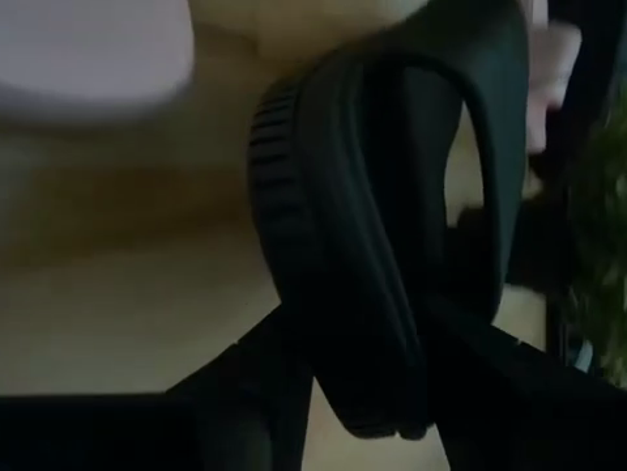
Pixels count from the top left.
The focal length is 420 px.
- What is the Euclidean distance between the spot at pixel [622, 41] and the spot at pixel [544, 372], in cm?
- 64 centimeters.
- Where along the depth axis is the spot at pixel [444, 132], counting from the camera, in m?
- 0.16 meters.
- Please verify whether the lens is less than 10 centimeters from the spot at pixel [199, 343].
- No.
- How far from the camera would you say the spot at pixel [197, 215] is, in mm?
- 167 millimeters.
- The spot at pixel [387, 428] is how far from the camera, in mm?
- 87 millimeters.
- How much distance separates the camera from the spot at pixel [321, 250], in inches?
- 3 inches.
